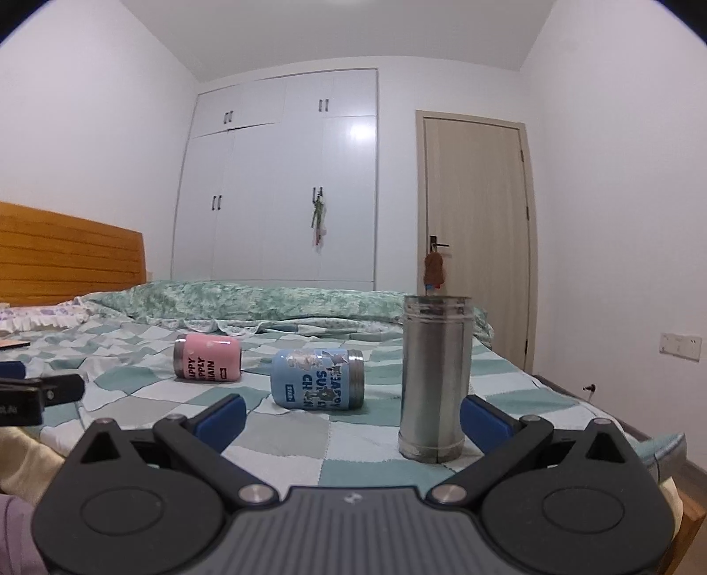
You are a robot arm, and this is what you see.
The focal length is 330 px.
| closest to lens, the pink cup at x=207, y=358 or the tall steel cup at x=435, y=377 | the tall steel cup |
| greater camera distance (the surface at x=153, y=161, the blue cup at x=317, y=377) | the surface at x=153, y=161 |
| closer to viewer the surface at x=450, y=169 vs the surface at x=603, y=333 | the surface at x=603, y=333 |
